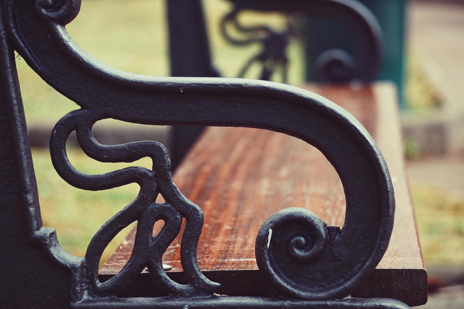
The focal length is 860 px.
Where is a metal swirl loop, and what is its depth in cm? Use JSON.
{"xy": [290, 249], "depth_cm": 90.4}
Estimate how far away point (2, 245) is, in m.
0.92
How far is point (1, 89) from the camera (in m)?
0.90
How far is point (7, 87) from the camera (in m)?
0.89
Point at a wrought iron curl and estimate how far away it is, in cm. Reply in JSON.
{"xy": [133, 210], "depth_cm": 91.7}
